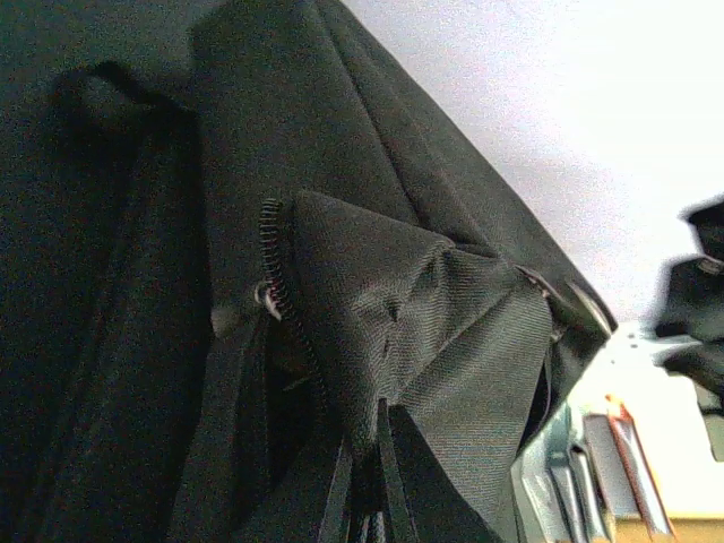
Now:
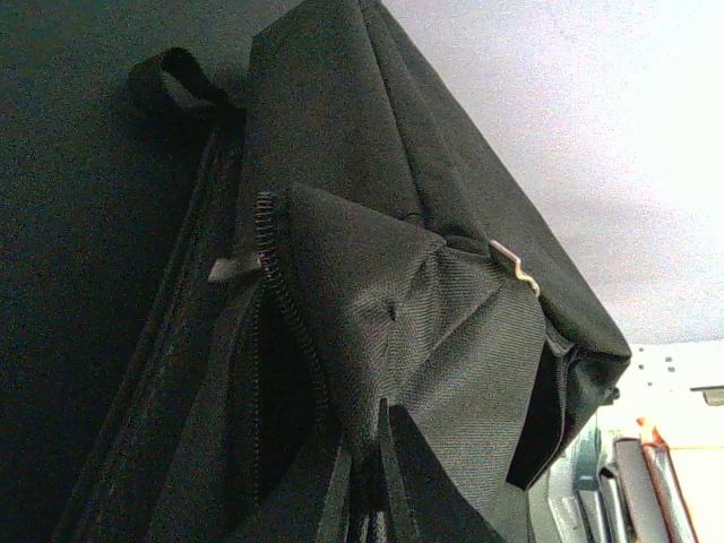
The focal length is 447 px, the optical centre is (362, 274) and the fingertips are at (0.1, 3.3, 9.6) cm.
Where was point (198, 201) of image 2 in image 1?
[135, 218]
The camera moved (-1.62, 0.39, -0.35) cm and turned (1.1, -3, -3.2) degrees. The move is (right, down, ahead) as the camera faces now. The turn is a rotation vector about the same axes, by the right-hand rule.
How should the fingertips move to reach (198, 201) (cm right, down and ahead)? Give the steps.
Same point in image 1: (135, 218)
Lens distortion: small
Without the rotation = (135, 218) rotated by (-1.1, 3, 3.2) degrees = (167, 216)
Parallax in x = 167 - 198 = -31 px
Pixels from centre = 167 - 362 = -195 px
Depth = (focal length * move right - pixels from centre * move ahead) / parallax = (447 * (-1.62) - (-195) * (-0.35)) / (-31) = (-724.14 - 68.25) / (-31) = -792.39 / (-31) = 25.6 cm
Right of the camera = (x - centre x) * depth / focal length = (198 - 362) * 25.6 / 447 = -9.4 cm
Down from the camera = (y - centre y) * depth / focal length = (201 - 274) * 25.6 / 447 = -4.2 cm
Offset = (right, down, depth) - fingertips = (-9.4, -4.2, 25.6) - (0.1, 3.3, 9.6) = (-9.5, -7.5, 16.0) cm
Between the fingers? no
